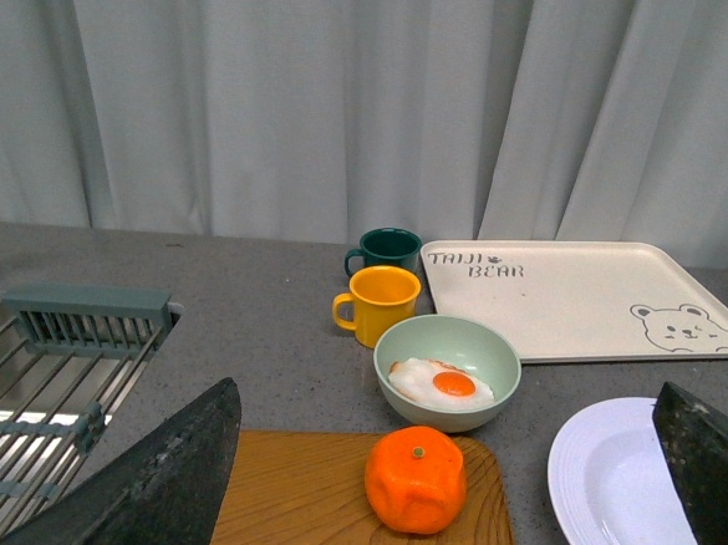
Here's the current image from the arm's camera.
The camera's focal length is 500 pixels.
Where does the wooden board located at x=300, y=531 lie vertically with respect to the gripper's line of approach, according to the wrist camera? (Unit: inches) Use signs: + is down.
9.8
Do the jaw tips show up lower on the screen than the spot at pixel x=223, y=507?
no
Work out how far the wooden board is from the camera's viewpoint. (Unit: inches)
14.0
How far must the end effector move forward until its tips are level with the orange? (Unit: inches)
5.9
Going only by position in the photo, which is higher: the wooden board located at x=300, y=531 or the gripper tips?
the gripper tips
